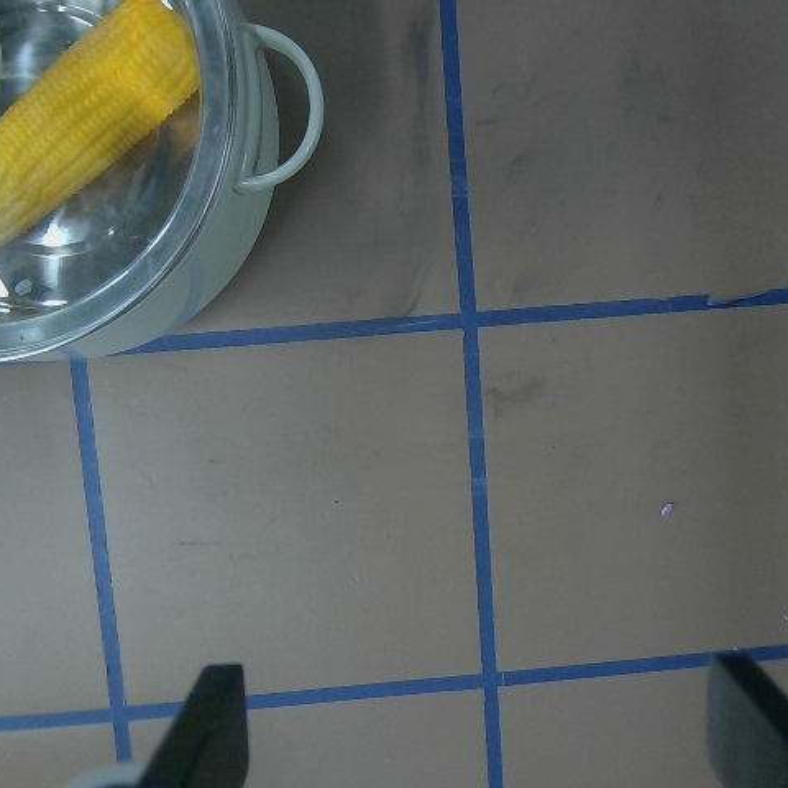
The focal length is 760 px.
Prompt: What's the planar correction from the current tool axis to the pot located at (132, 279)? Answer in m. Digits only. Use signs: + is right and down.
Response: (-0.138, -0.092)

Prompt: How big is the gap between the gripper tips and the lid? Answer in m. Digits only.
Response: 0.347

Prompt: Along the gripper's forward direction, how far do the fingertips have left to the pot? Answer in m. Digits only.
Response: 0.186

